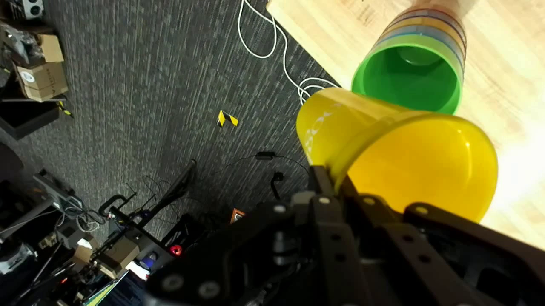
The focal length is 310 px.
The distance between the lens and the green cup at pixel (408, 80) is 35 centimeters.
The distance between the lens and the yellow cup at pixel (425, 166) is 20 centimeters.
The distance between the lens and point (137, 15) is 205 centimeters.
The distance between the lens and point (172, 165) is 289 centimeters.
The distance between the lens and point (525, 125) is 47 centimeters.
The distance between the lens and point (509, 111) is 47 centimeters.
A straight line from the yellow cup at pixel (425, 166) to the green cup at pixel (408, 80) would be 18 centimeters long.
